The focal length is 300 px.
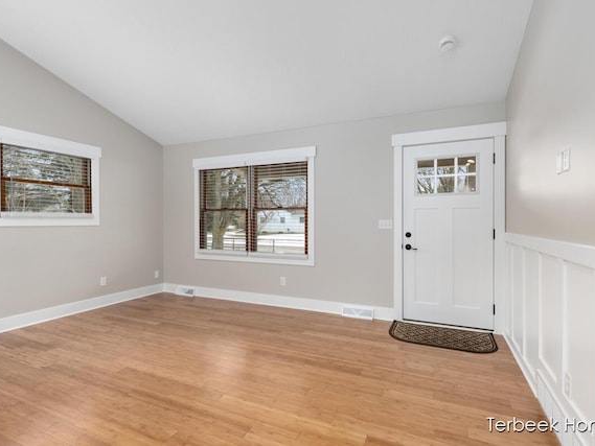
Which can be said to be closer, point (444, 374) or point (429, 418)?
point (429, 418)

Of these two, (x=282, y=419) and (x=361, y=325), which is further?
(x=361, y=325)

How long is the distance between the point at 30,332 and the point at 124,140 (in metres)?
2.77

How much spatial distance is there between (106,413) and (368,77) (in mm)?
3517

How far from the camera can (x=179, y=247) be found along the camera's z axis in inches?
202

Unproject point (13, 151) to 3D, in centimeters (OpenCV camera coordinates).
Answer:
(-322, -81, 352)

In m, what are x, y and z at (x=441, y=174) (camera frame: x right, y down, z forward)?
(1.66, -0.55, 3.44)

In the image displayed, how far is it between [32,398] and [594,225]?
11.1 ft

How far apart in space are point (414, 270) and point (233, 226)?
272 cm

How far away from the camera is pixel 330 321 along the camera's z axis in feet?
12.1

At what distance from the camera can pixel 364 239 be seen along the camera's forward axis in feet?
12.4

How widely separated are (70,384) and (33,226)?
2.33 meters

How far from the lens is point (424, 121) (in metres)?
3.48

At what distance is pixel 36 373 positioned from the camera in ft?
8.05

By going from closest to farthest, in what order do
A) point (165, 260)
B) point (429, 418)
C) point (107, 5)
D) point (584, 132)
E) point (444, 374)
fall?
point (584, 132), point (429, 418), point (444, 374), point (107, 5), point (165, 260)

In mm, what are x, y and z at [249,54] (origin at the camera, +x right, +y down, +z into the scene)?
(-478, -1684, 3049)

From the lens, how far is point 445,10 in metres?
2.34

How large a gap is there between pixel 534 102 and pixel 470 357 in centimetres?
211

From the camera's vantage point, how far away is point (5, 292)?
135 inches

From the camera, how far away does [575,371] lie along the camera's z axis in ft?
4.69

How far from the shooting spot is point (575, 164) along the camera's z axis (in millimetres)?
1458

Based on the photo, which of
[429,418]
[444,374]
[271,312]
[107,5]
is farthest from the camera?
[271,312]
